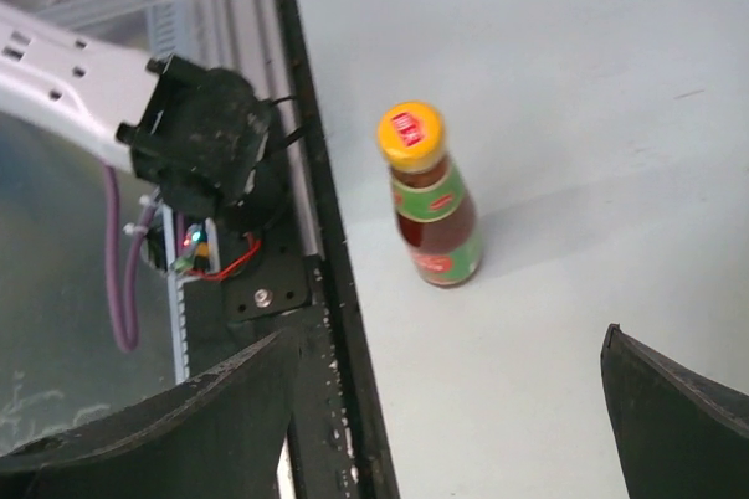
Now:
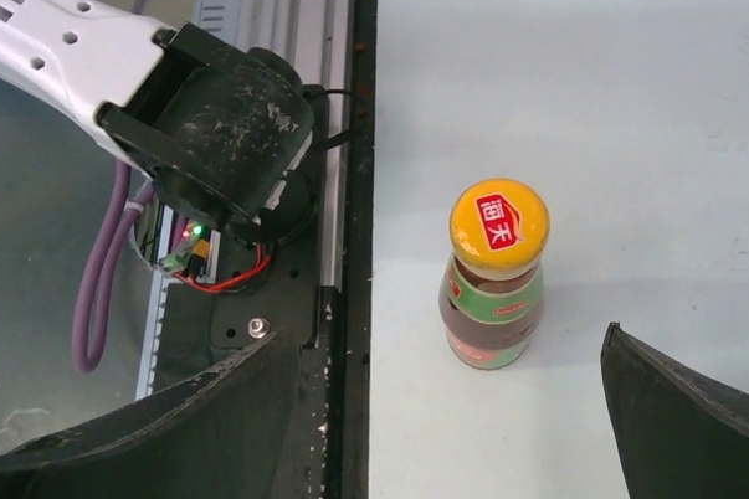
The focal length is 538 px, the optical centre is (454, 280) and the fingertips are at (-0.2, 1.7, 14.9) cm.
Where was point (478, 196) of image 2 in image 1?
[392, 116]
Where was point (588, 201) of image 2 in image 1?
[502, 138]
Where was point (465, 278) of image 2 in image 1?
[400, 182]
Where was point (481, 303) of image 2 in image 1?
[416, 201]
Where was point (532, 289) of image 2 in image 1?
[452, 182]
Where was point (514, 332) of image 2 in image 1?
[453, 227]
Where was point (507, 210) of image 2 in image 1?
[413, 119]
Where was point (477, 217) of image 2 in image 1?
[393, 130]
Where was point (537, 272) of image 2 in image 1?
[451, 167]
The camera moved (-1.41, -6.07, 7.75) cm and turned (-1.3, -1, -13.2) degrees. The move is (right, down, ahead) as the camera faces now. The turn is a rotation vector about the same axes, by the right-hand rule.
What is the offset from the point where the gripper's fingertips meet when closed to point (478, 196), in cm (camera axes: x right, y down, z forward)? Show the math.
Match in image 1: (392, 116)
Lens distortion: small
Without the rotation = (392, 116) rotated by (1.3, 1, 13.2) degrees = (442, 94)
Shift in y = 94 - 196 = -102 px
Pixels from centre = 94 - 280 = -186 px
Depth = (focal length * move down - pixels from centre * move ahead) / shift = (538 * (-6.07) - (-186) * 7.75) / (-102) = (-3265.66 - (-1441.5)) / (-102) = -1824.16 / (-102) = 17.9 cm
Right of the camera = (x - centre x) * depth / focal length = (478 - 454) * 17.9 / 538 = 0.8 cm
Down from the camera = (y - centre y) * depth / focal length = (196 - 280) * 17.9 / 538 = -2.8 cm
From the fingertips = (right, down, depth) - fingertips = (0.8, -2.8, 17.9) - (-0.2, 1.7, 14.9) = (1.0, -4.5, 3.0) cm
Between the fingers? no
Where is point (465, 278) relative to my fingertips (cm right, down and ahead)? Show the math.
Match in image 1: (400, 182)
Lens distortion: small
Without the rotation = (400, 182) rotated by (1.3, 1, 13.2) degrees = (434, 161)
Shift in y = 161 - 278 = -117 px
Pixels from centre = 161 - 280 = -119 px
Depth = (focal length * move down - pixels from centre * move ahead) / shift = (538 * (-6.07) - (-119) * 7.75) / (-117) = (-3265.66 - (-922.25)) / (-117) = -2343.41 / (-117) = 20.0 cm
Right of the camera = (x - centre x) * depth / focal length = (465 - 454) * 20.0 / 538 = 0.4 cm
Down from the camera = (y - centre y) * depth / focal length = (278 - 280) * 20.0 / 538 = -0.1 cm
From the fingertips = (right, down, depth) - fingertips = (0.4, -0.1, 20.0) - (-0.2, 1.7, 14.9) = (0.6, -1.8, 5.1) cm
Between the fingers? no
